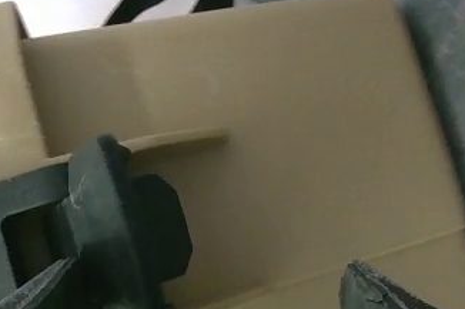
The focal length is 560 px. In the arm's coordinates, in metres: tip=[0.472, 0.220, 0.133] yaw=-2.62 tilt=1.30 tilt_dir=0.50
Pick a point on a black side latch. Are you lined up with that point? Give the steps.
Black side latch: pixel (130, 238)
Going straight down, the gripper lands at: (212, 274)
Error right in the image ≈ -0.011 m
Error up in the image ≈ 0.010 m
Image right, in the arm's axes = (cos(yaw), sin(yaw)) = (cos(-2.62), sin(-2.62)) = (-0.867, -0.498)
Image up, in the arm's axes = (-sin(yaw), cos(yaw)) = (0.498, -0.867)
Move = error right · image right + error up · image up = -0.011 · (-0.867, -0.498) + 0.010 · (0.498, -0.867) = (0.015, -0.003) m
New position = tip + move = (0.472, 0.220) + (0.015, -0.003) = (0.487, 0.217) m
Distance to move = √(0.015² + (-0.003)²) = 0.015 m
Lined up (within 0.02 m)? 0.015 < 0.02, so yes
